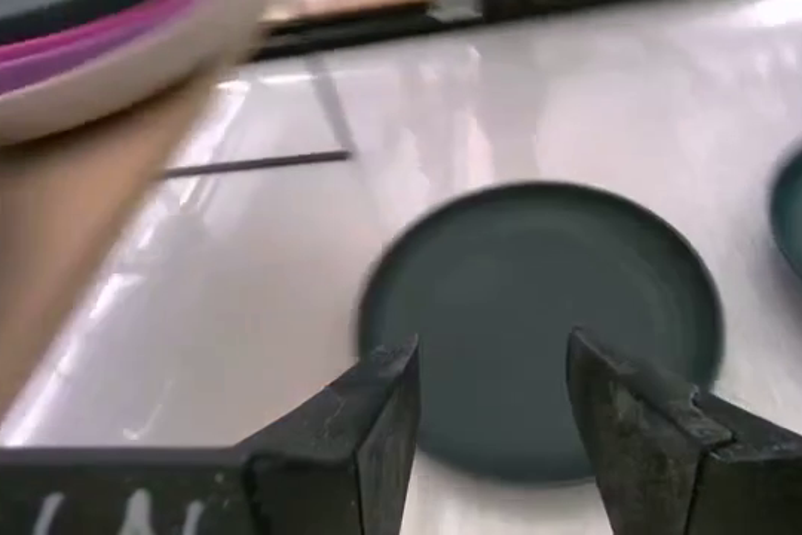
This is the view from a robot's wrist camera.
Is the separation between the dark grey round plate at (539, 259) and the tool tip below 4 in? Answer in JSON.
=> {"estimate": false}
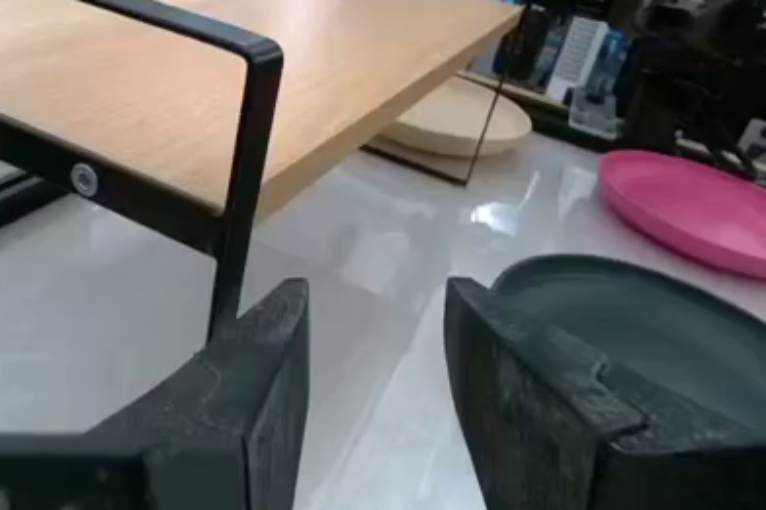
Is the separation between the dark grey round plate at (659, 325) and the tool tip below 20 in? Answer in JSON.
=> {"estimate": true}
